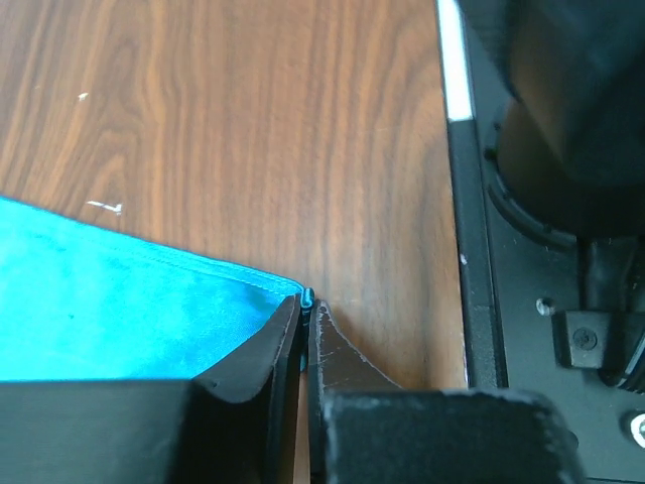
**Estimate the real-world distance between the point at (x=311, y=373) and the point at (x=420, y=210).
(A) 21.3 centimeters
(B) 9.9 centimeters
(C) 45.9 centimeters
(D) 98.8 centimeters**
(B)

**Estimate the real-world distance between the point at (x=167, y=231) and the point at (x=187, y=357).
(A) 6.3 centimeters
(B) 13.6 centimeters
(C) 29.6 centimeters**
(A)

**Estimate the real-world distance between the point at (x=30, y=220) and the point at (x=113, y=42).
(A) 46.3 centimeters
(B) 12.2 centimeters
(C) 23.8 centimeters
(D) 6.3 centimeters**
(B)

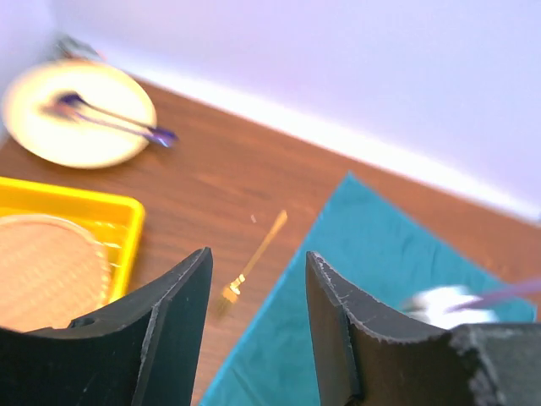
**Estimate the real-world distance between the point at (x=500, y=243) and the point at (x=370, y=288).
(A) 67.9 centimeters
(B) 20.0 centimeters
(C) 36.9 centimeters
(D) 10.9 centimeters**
(C)

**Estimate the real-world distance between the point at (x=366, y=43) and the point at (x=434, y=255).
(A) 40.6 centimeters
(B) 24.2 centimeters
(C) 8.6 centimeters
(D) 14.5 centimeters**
(A)

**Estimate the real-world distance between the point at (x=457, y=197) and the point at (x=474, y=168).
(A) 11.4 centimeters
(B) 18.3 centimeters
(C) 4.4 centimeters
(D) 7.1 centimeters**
(D)

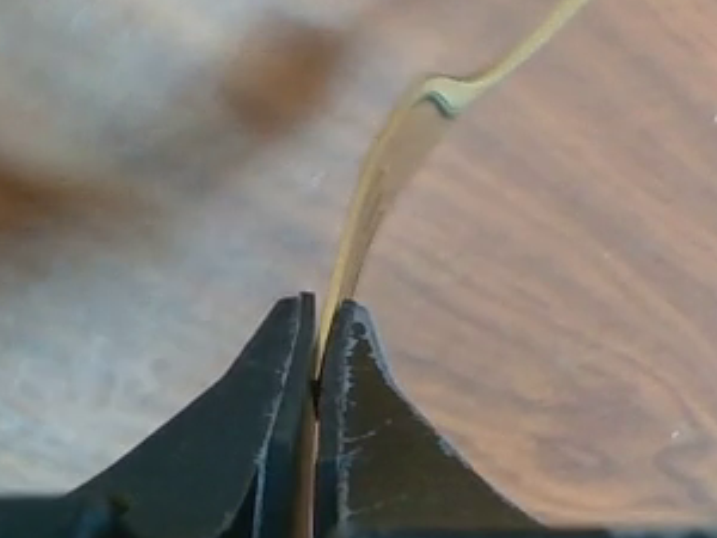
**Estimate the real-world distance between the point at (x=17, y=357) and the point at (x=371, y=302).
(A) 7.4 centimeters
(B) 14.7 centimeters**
(A)

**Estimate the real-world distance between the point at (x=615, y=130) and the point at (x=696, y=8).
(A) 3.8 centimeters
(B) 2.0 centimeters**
(A)

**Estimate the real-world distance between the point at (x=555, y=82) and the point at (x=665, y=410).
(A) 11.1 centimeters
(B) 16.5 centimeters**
(A)

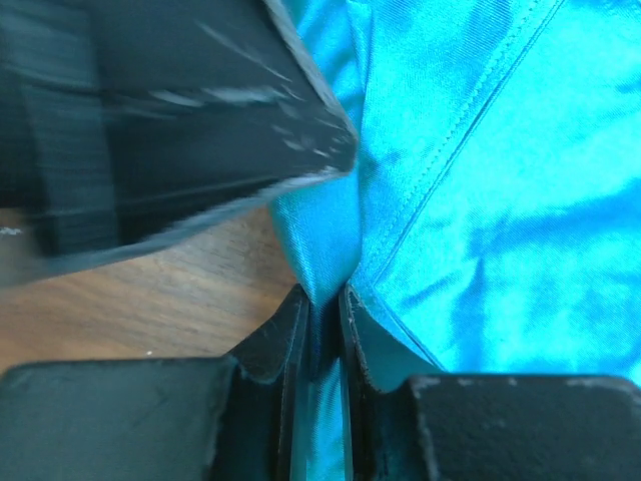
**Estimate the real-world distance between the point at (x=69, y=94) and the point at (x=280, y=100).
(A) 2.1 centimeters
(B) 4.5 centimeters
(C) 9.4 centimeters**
(B)

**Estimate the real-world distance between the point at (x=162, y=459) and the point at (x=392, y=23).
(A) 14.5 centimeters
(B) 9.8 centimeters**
(A)

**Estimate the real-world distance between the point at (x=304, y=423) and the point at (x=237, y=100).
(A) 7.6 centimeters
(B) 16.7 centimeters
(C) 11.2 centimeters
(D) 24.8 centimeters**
(A)

